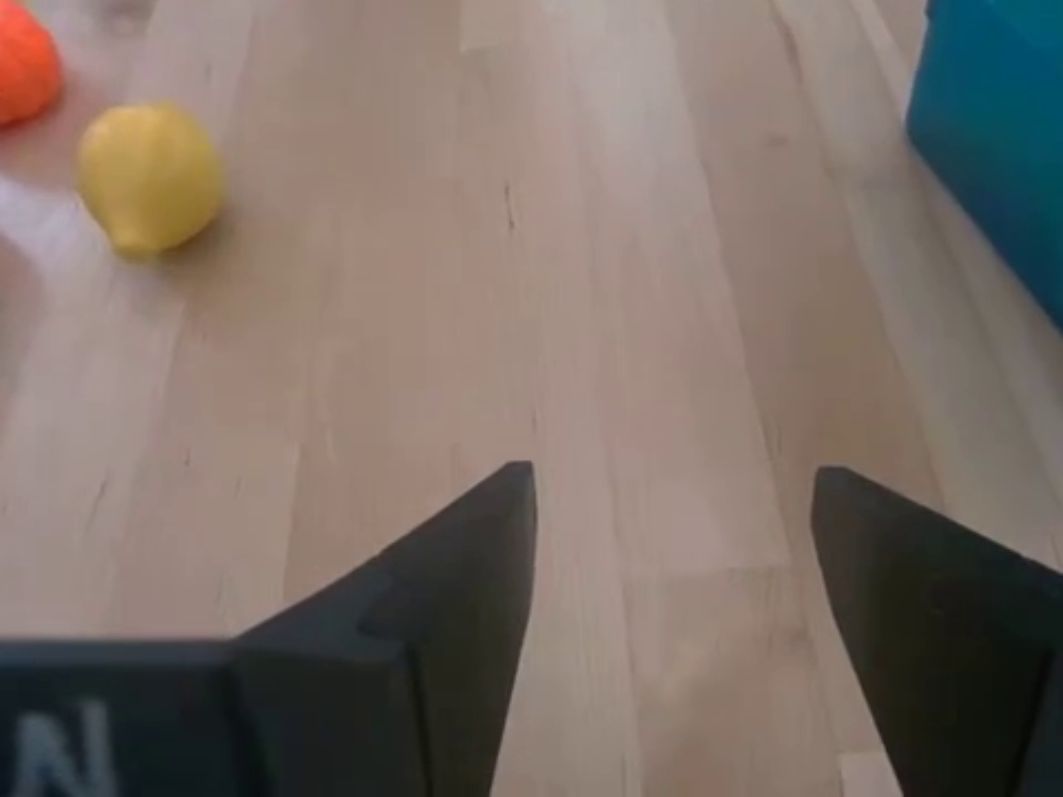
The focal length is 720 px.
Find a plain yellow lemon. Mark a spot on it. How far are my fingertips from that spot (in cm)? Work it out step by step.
Where the fingertips would meet: pixel (670, 517), depth ≈ 10.9 cm
Plain yellow lemon: pixel (151, 167), depth ≈ 23.4 cm
Forward = object depth − fingertip depth = 23.4 − 10.9 = 12.5 cm
Right of the fingertips ≈ -15.7 cm
Down from the fingertips ≈ -9.3 cm
Straight-line distance = √(forward² + right² + down²) = √(12.5² + (-15.7)² + (-9.3)²) = 22.1 cm
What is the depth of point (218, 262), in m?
0.257
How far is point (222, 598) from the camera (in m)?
0.198
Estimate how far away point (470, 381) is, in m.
0.231
